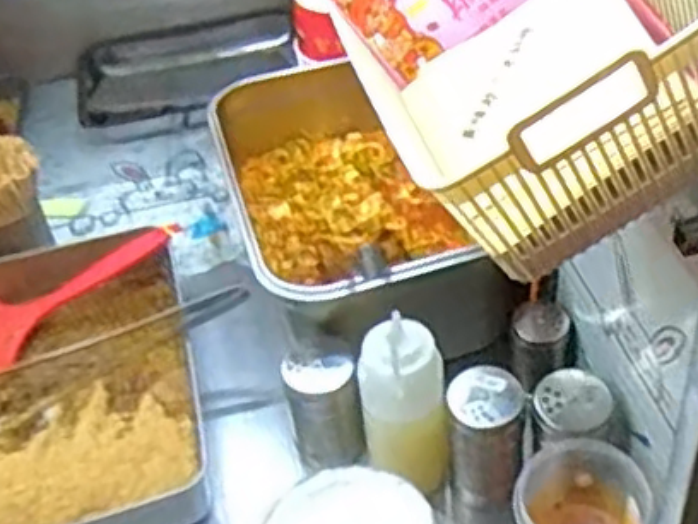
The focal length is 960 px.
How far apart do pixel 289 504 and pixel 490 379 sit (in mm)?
182

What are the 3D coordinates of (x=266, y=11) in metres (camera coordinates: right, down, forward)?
(-0.120, -0.373, 1.406)

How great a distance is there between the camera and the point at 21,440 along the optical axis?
88.8 centimetres

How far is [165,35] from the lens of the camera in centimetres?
139.2

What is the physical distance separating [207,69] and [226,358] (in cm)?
51.4

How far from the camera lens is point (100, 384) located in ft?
3.08

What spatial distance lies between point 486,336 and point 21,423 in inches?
16.81

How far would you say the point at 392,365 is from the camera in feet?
2.35

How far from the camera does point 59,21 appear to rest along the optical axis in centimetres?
129.3

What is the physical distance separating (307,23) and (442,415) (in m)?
0.52

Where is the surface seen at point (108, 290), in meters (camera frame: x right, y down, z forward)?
(-0.243, 0.025, 1.021)

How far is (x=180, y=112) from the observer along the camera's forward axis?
120.8 centimetres

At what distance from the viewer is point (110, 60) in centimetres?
133.5

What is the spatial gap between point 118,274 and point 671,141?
2.204ft

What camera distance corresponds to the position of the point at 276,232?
1.01 metres

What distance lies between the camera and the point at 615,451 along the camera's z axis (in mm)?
743

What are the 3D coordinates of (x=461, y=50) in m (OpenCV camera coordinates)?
(0.069, -0.129, 0.568)

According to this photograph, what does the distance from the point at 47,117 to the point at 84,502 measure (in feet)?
2.10
